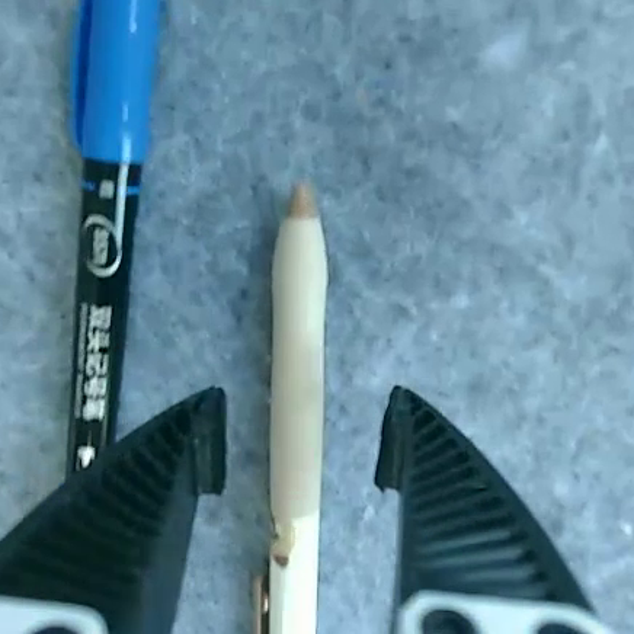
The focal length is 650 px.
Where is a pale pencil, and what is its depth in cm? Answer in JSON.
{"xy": [297, 301], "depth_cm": 12.8}
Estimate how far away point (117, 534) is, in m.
0.09
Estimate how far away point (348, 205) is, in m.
0.13
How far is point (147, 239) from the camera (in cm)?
13.2
